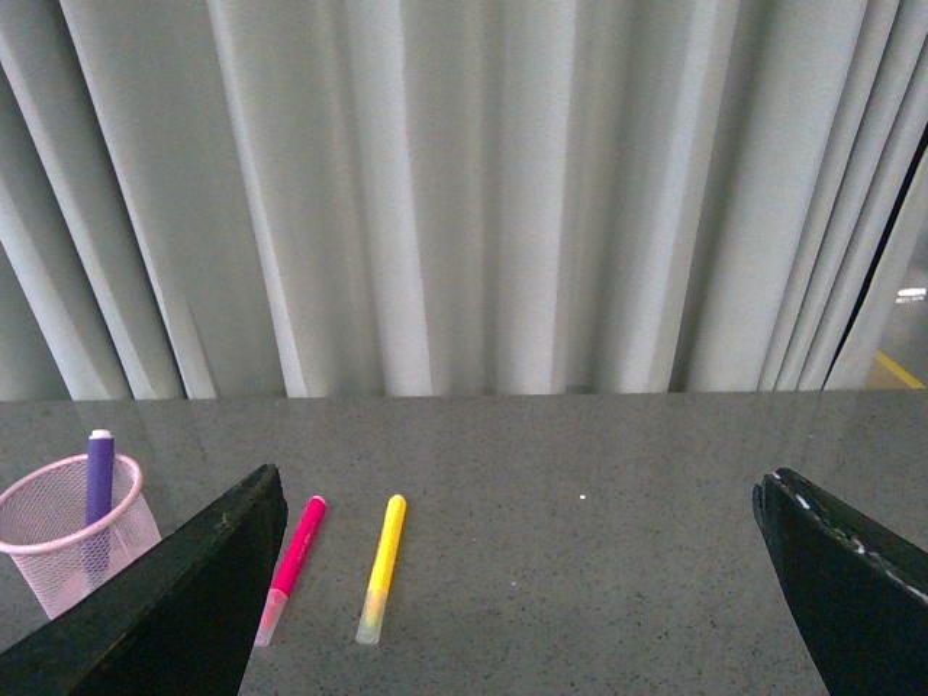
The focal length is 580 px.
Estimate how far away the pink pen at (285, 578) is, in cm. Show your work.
Actual span ≈ 12.9 cm
Edges: (256, 644), (321, 498)
Span in pixels = √((321 − 256)² + (644 − 498)²) = 160 px
Distance from the camera = focal length × actual span / span in pixels = 580 × 12.9 / 160 = 46.8 cm
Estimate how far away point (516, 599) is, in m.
0.419
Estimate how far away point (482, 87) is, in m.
0.551
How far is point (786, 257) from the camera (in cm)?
56.1
